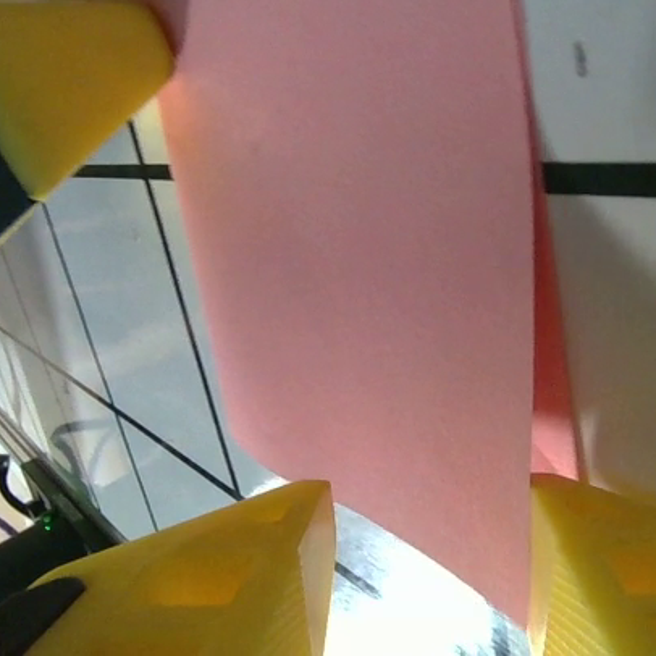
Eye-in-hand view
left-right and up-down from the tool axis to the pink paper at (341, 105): 1.3 centimetres left, 5.1 centimetres up.
